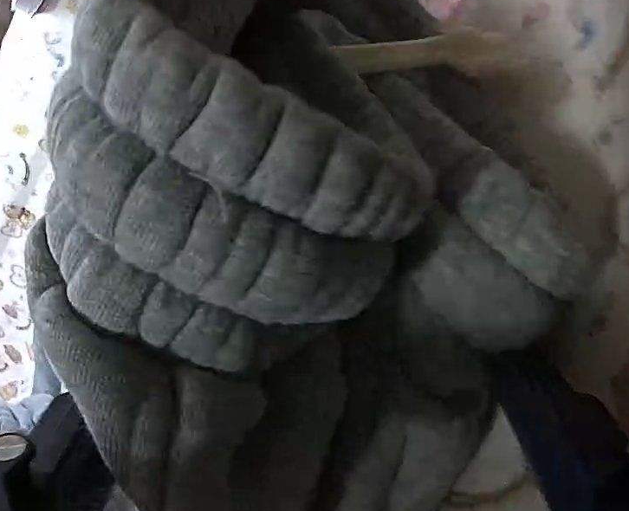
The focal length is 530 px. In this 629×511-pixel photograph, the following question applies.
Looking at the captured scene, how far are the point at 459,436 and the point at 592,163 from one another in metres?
0.07

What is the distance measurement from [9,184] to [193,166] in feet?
1.55

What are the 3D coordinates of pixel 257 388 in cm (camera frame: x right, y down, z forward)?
(-1.0, 2.4, 9.3)

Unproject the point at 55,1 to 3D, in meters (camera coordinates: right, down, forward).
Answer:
(-0.197, -0.184, 0.331)

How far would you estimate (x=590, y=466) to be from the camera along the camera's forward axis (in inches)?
2.82

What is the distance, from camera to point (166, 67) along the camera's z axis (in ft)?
0.22

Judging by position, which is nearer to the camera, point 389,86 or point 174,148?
point 174,148

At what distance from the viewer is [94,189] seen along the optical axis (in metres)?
0.07

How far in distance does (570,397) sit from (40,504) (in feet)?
0.31

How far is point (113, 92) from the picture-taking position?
2.72 inches

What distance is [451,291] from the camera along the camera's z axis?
3.83 inches

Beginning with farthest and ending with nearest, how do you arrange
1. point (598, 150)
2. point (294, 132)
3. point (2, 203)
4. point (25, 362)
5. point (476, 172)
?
point (25, 362) > point (2, 203) > point (598, 150) > point (476, 172) > point (294, 132)

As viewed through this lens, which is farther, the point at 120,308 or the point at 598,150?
the point at 598,150

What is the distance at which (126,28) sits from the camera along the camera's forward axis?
0.07m

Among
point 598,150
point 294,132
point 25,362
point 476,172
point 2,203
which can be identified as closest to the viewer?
point 294,132

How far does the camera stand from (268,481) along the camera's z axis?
0.329 feet

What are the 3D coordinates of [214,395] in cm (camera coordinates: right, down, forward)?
(-1.7, 2.4, 8.6)

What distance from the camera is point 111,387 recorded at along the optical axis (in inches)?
3.19

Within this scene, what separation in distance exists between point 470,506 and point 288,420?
0.175 feet

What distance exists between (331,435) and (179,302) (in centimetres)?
4.9

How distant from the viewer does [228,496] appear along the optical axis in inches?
3.72

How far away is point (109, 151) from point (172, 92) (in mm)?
14
